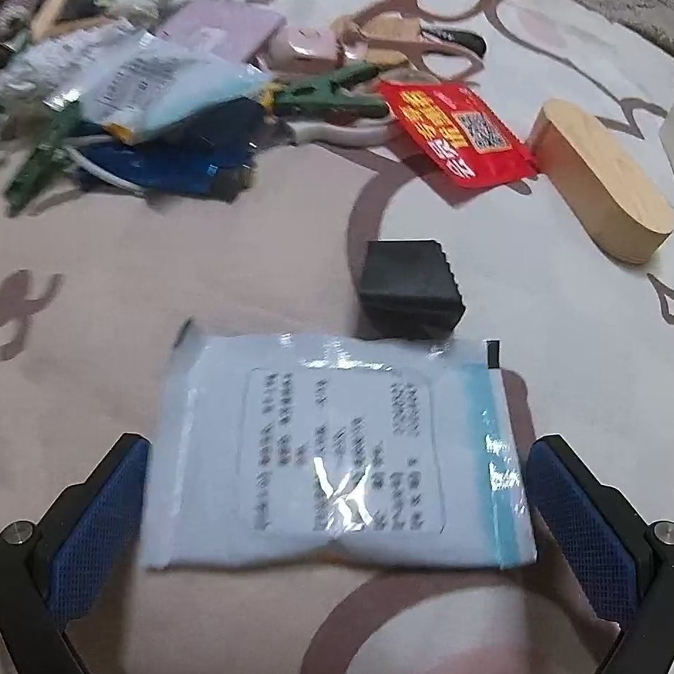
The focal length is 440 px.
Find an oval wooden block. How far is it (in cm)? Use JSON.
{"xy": [618, 206], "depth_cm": 14.9}
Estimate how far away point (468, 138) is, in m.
0.17
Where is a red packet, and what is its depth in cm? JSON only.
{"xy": [448, 119], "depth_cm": 17.5}
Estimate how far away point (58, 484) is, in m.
0.10
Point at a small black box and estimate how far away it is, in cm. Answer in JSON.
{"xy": [409, 289], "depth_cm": 12.0}
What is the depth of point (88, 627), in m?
0.08
